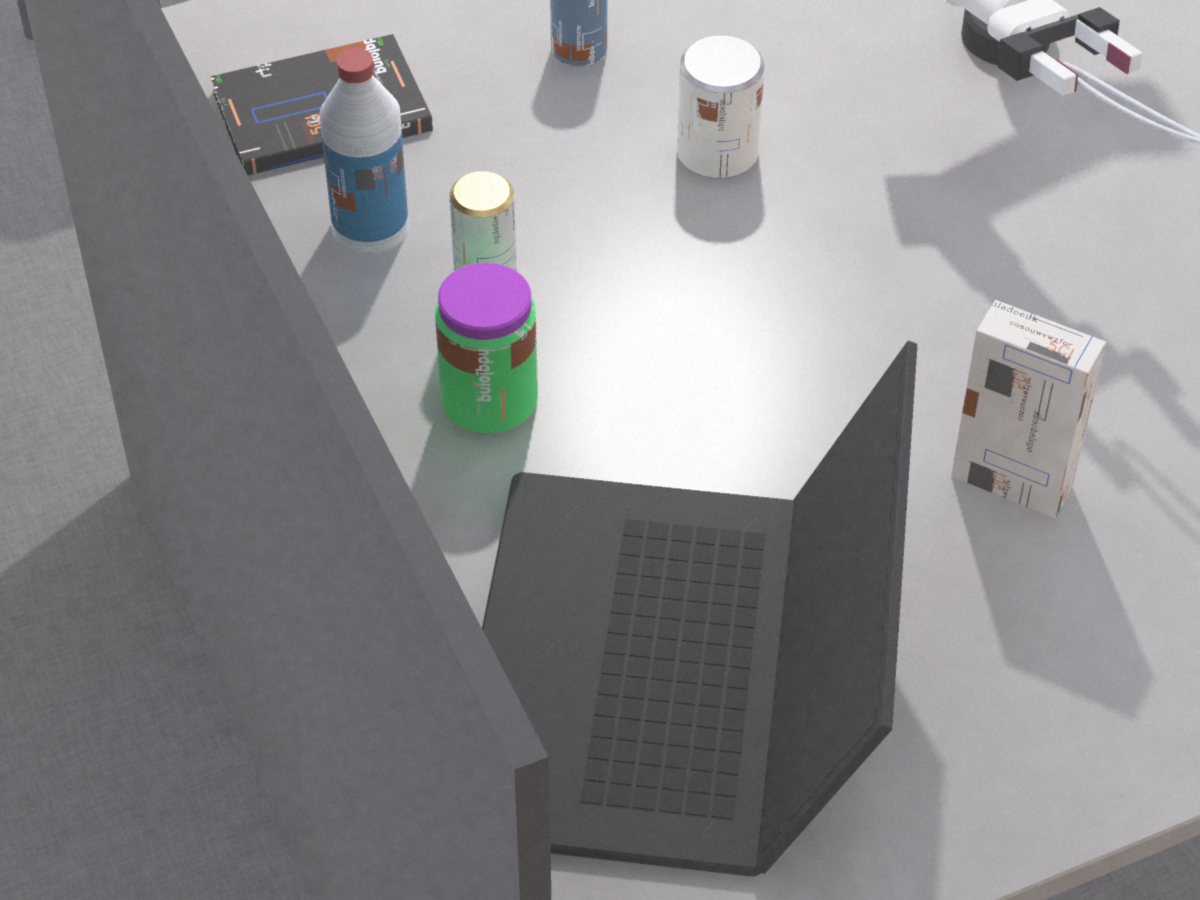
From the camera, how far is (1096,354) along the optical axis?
1.862 m

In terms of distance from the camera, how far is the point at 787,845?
1.731 meters

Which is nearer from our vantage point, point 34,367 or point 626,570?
point 626,570

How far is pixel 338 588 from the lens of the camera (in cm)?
170.2

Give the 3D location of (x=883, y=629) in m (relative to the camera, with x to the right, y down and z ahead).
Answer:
(0.190, 0.120, 1.664)

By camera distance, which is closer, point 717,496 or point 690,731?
point 690,731

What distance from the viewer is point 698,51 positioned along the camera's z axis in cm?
217.9

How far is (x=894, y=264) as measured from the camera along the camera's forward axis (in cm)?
216.5

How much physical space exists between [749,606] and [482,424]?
0.910 ft

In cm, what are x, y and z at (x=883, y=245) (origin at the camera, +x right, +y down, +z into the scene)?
(24.8, -17.9, 218.0)

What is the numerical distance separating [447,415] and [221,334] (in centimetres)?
26.6

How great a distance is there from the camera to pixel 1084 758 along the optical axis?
6.026ft

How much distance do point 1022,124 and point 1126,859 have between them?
2.506 ft

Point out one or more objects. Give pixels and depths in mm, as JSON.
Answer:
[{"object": "laptop", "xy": [707, 645], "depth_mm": 1887}, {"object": "book", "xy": [293, 98], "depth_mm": 2274}]

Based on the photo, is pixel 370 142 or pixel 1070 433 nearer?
pixel 1070 433

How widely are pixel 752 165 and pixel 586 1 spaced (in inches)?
8.48

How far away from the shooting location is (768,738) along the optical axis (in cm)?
183.3

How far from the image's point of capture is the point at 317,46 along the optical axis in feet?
7.705
